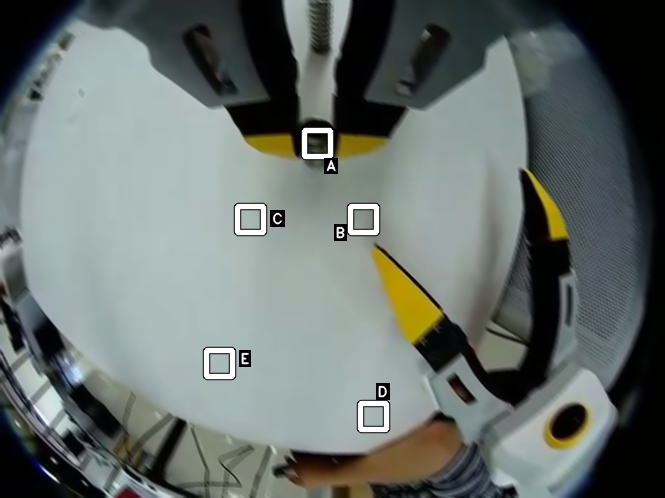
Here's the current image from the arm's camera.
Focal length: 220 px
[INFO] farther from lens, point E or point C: Point E.
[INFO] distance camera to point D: 199 millimetres.
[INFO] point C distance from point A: 73 millimetres.
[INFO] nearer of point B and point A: Point A.
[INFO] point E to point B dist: 184 millimetres.
